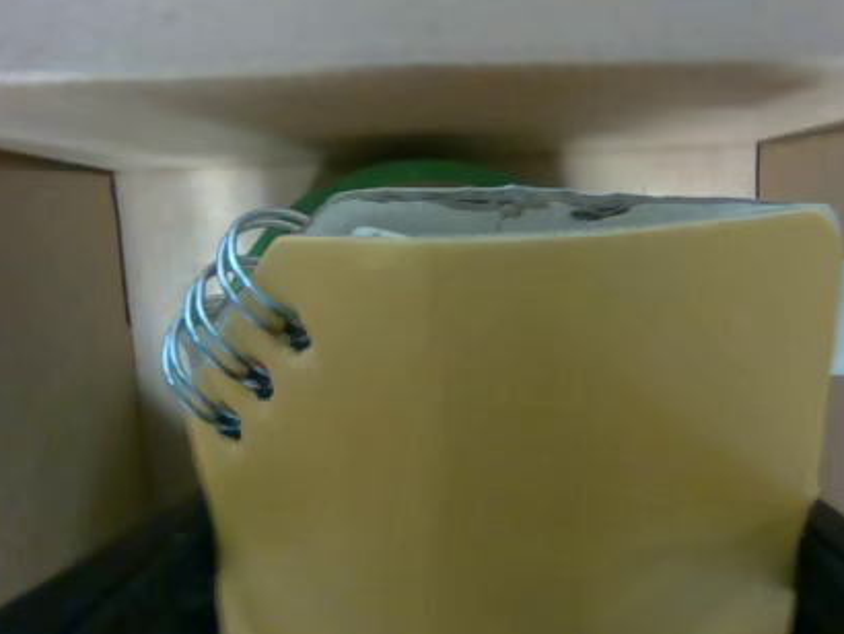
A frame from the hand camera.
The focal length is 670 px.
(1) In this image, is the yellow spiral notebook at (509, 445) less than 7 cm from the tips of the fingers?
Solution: Yes
